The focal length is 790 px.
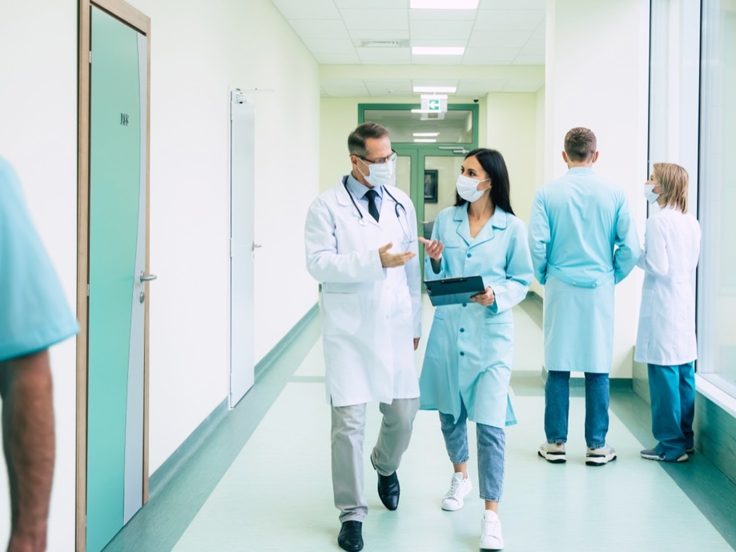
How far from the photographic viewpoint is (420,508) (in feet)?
10.7

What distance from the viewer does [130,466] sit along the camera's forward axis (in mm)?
3141

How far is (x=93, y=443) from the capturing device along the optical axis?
9.11ft

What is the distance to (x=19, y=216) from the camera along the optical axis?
104 cm

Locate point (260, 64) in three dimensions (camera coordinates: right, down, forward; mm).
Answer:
(-789, -1558, 5901)

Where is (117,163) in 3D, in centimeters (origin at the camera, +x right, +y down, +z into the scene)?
(-91, -41, 294)

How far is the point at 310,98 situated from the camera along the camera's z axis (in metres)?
8.90

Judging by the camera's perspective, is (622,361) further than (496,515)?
Yes

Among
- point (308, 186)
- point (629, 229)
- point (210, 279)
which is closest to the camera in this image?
point (629, 229)

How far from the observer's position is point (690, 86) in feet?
15.0

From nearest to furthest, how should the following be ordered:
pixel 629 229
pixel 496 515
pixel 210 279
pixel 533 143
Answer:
pixel 496 515
pixel 629 229
pixel 210 279
pixel 533 143

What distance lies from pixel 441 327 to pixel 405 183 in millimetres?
9351

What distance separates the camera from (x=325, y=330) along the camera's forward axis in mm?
2929

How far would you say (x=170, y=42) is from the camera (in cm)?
367

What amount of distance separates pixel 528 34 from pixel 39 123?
636 centimetres

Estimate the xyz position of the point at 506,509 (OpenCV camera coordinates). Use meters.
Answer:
(0.57, 0.96, 3.25)

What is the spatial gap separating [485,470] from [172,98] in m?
2.19

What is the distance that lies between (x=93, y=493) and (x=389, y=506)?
1148mm

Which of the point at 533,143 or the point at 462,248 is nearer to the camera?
the point at 462,248

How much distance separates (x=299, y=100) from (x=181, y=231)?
4427 mm

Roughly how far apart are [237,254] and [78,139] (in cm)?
250

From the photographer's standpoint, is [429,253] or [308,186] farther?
[308,186]

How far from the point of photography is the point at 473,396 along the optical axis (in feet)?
9.55
